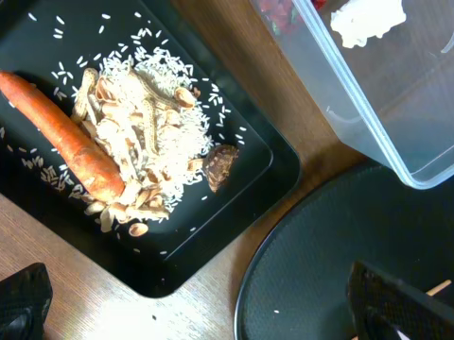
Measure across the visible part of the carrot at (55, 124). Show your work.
Actual span ≈ 12.4 cm
Edges: (10, 72), (118, 196)
Span in the image = √((118 - 10)² + (196 - 72)²) = 164 px
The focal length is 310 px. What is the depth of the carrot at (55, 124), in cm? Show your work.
Depth = focal length × actual span / span in the image = 310 × 12.4 / 164 = 23.4 cm
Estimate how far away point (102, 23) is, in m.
0.236
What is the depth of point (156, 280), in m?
0.294
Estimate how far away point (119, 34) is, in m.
0.240
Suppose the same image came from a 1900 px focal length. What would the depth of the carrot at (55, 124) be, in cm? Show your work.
Depth = focal length × actual span / span in the image = 1900 × 12.4 / 164 = 143.7 cm
